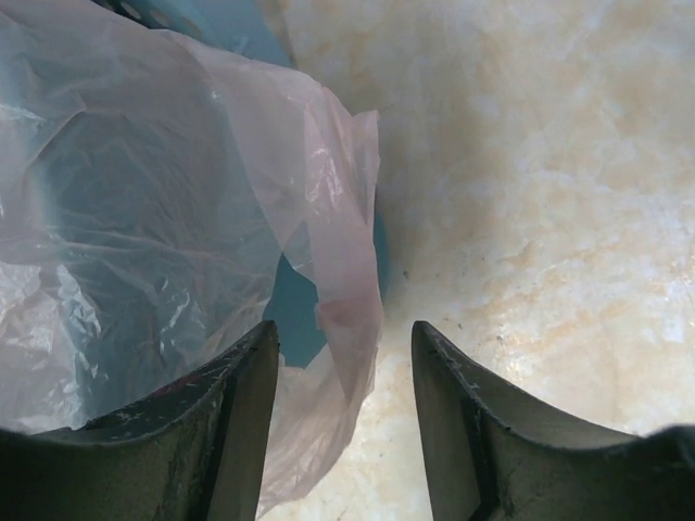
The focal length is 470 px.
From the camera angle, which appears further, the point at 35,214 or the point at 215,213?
the point at 215,213

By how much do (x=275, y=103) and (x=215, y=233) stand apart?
1.93 inches

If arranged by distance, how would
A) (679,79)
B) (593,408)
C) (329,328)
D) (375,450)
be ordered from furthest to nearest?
(375,450)
(593,408)
(679,79)
(329,328)

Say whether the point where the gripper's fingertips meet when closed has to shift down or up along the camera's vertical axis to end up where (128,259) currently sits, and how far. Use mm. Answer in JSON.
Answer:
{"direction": "up", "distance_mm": 22}

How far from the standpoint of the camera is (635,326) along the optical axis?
29.4 centimetres

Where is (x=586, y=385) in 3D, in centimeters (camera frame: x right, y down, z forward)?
(16.1, 8.4, 31.1)

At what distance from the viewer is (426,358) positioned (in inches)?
4.69

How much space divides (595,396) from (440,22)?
28.2cm

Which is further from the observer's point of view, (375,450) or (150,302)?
(375,450)

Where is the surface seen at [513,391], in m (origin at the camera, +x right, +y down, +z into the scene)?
(0.032, 0.025, 0.088)

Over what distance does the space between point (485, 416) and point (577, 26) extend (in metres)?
0.307

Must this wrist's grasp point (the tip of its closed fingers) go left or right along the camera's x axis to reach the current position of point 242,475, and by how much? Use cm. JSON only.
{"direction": "left", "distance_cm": 2.1}

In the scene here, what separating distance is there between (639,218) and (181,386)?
29.6 cm

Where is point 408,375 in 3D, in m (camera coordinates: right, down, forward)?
(0.049, 0.091, 0.371)

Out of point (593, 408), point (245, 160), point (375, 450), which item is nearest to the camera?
point (245, 160)

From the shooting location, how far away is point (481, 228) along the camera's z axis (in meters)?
0.335

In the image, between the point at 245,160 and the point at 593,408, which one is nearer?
the point at 245,160

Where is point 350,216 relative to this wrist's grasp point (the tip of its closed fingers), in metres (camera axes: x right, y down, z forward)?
(0.002, -0.035, -0.003)

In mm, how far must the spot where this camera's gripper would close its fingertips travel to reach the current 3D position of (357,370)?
14

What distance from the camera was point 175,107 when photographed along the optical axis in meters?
0.163

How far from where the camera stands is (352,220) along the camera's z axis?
0.146m

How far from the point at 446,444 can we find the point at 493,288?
0.842 ft

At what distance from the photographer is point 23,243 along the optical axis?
0.355 ft

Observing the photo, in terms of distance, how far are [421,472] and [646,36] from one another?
0.343 metres

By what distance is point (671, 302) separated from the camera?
28.4 centimetres

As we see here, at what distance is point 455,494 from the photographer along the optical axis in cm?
8.6

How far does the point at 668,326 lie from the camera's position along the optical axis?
0.286 m
